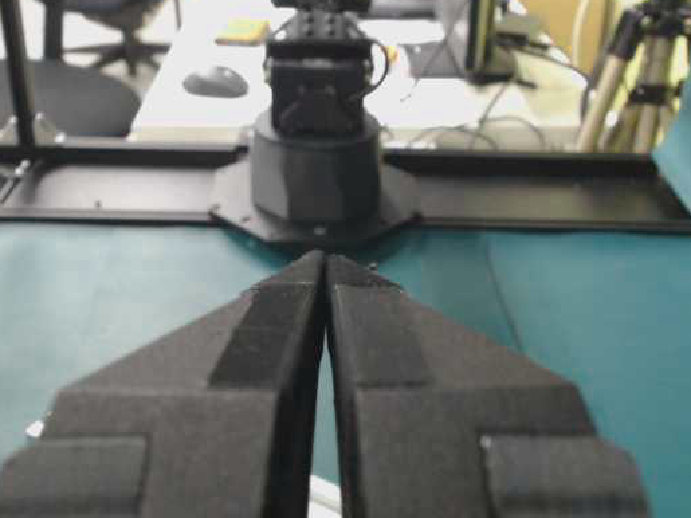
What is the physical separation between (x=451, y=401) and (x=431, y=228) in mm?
686

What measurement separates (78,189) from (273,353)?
0.764 meters

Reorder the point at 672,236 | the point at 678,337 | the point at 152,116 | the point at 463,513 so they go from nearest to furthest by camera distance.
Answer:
the point at 463,513
the point at 678,337
the point at 672,236
the point at 152,116

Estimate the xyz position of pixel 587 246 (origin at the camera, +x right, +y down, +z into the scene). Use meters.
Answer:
(0.208, -0.011, 0.756)

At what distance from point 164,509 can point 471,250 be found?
67.7cm

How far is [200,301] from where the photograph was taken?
2.179 ft

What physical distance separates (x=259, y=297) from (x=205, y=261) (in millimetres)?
597

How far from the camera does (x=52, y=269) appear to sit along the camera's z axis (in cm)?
69.9

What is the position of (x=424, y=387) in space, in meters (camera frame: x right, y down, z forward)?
(0.009, 0.014, 0.096)

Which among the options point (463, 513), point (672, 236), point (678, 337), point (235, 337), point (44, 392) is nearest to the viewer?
point (463, 513)

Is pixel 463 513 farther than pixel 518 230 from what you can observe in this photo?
No

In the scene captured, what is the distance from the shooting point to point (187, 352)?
0.105 m

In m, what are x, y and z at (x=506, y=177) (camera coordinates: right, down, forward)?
(0.161, -0.081, 0.875)

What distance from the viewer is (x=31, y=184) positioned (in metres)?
0.836

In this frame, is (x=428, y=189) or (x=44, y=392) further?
(x=428, y=189)

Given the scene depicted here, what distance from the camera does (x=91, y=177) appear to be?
2.791 ft

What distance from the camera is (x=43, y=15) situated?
7.330ft

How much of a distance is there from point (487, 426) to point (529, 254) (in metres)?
0.670

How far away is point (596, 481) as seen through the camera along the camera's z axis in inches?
3.16

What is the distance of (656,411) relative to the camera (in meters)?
0.568

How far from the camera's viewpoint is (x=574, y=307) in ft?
2.202

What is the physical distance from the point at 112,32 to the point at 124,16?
0.635 feet
